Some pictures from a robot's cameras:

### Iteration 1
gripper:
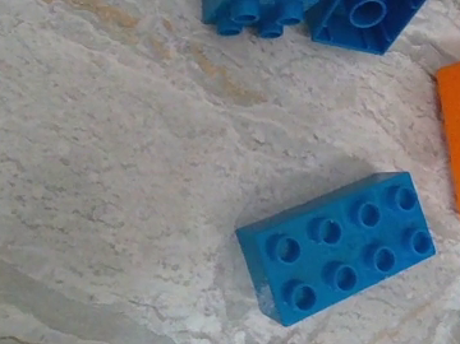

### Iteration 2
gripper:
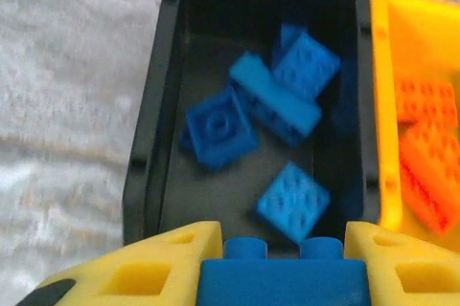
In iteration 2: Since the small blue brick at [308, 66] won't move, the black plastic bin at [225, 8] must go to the right in the image to meet it.
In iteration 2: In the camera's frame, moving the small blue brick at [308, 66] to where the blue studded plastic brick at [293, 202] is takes 10 mm to the left, 80 mm down and 24 mm back.
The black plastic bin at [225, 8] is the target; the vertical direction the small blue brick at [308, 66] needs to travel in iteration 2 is up.
